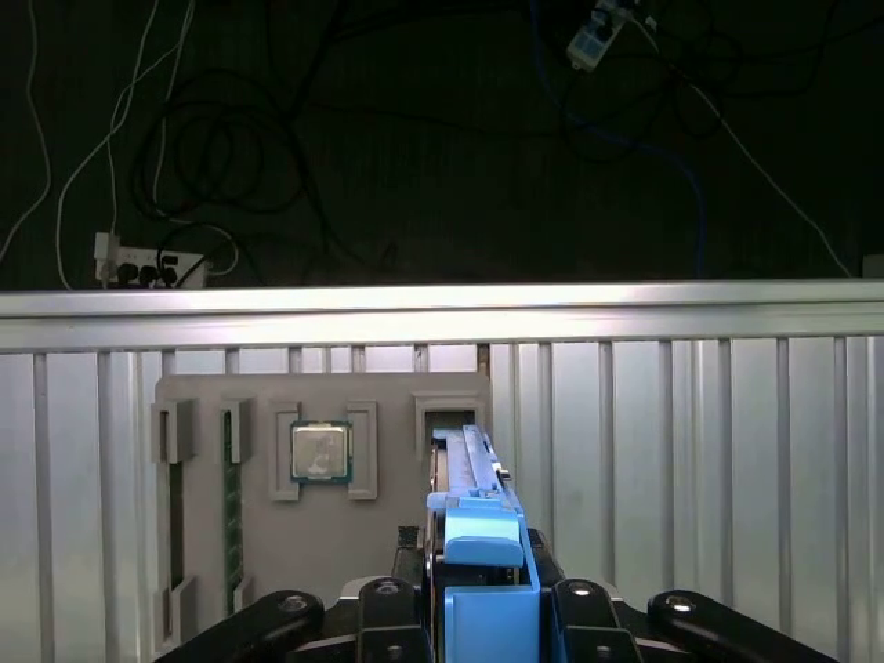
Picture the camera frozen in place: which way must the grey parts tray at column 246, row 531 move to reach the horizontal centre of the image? right
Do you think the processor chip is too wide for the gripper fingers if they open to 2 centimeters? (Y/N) Y
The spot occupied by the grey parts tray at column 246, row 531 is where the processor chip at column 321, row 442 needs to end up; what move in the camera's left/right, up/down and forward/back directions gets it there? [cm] left: 4.8 centimeters, down: 5.6 centimeters, forward: 0.9 centimeters
